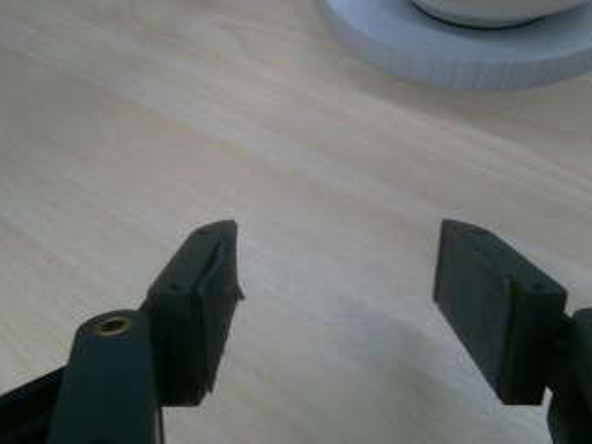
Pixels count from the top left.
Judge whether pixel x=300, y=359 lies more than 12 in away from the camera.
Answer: no
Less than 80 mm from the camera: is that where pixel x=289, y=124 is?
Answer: no
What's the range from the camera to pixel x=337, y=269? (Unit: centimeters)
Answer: 15 cm
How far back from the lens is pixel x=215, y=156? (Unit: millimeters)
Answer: 181 mm
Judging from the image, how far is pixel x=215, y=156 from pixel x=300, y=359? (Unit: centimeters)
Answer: 10 cm
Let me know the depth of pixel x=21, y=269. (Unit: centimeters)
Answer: 16 cm
